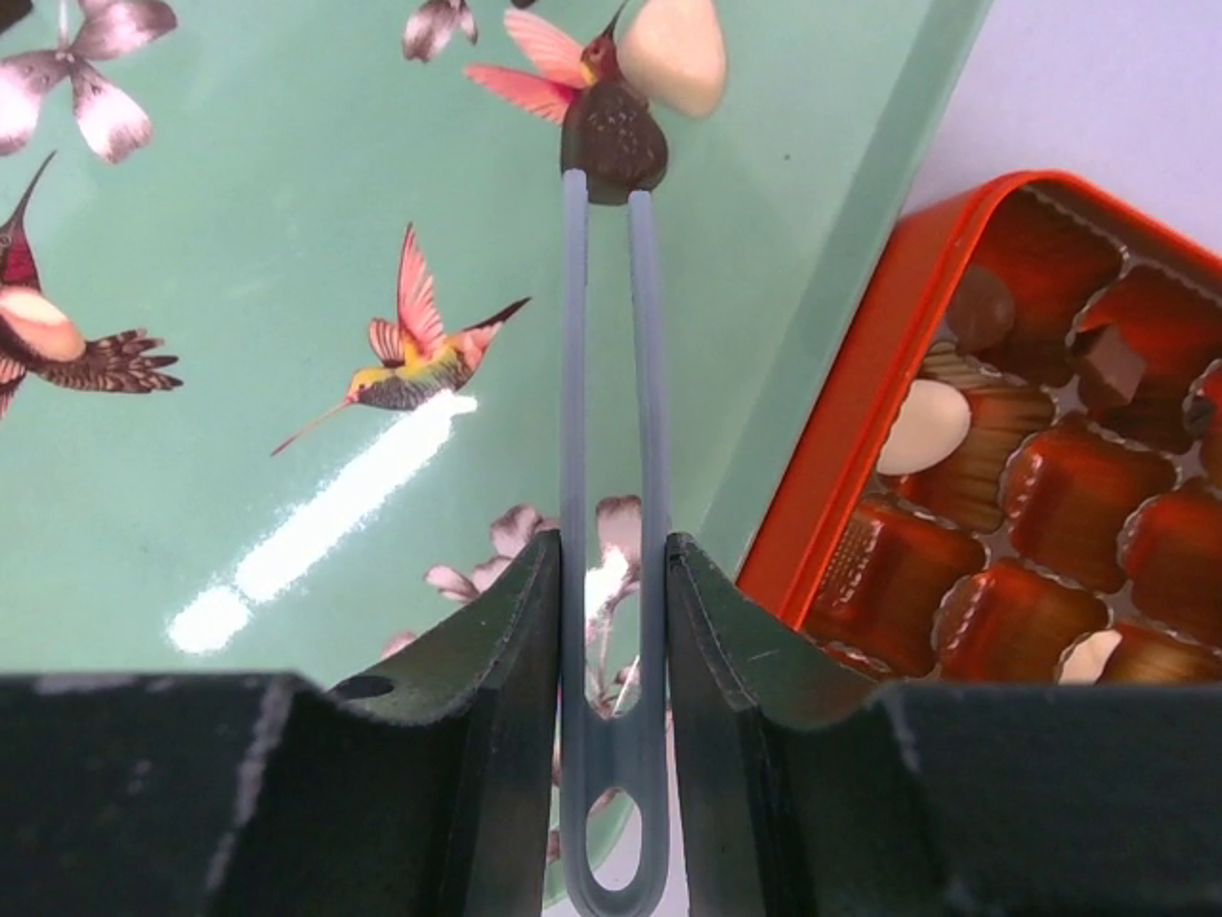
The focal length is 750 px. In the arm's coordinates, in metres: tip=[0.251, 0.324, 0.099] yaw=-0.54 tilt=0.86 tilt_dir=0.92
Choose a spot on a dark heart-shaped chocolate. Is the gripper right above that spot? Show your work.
Dark heart-shaped chocolate: pixel (613, 138)
Going straight down, the gripper lands at: (583, 510)
Error right in the image ~ 0.007 m
Error up in the image ~ 0.102 m
Image right, in the arm's axes = (cos(yaw), sin(yaw)) = (cos(-0.54), sin(-0.54)) = (0.858, -0.514)
Image up, in the arm's axes = (-sin(yaw), cos(yaw)) = (0.514, 0.858)
Move = error right * image right + error up * image up = 0.007 * (0.858, -0.514) + 0.102 * (0.514, 0.858) = (0.058, 0.084) m
Target = tip + move = (0.251, 0.324) + (0.058, 0.084) = (0.309, 0.408) m
Distance to move = sqrt(0.058**2 + 0.084**2) = 0.102 m
Lined up (within 0.02 m)? 0.102 >= 0.02, so no
